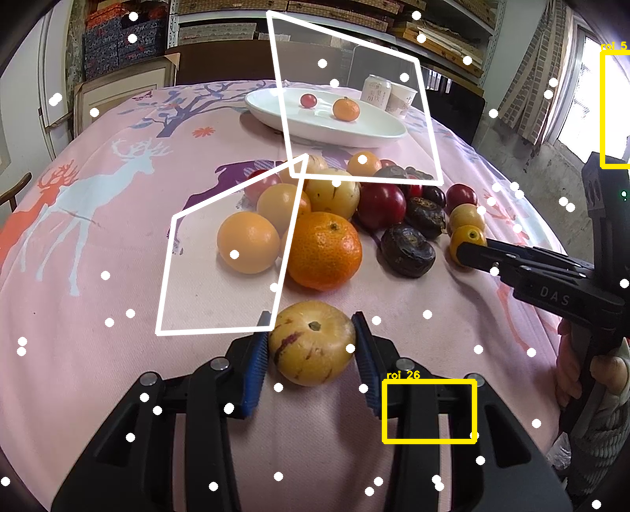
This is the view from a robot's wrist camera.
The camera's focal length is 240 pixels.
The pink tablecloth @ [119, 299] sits 11.5cm from the camera.
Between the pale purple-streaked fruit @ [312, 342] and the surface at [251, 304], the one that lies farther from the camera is the surface at [251, 304].
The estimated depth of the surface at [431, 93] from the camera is 101.9cm.
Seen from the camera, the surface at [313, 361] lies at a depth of 9.2cm.
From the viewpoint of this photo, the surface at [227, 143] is 25.6cm away.
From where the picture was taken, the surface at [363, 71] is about 92.1cm away.
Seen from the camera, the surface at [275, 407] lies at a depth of 9.9cm.
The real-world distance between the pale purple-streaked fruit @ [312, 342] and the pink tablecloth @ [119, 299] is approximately 12.3cm.
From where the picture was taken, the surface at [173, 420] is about 6.2cm away.
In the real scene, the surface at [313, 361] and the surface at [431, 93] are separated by 152.0cm, point to point.
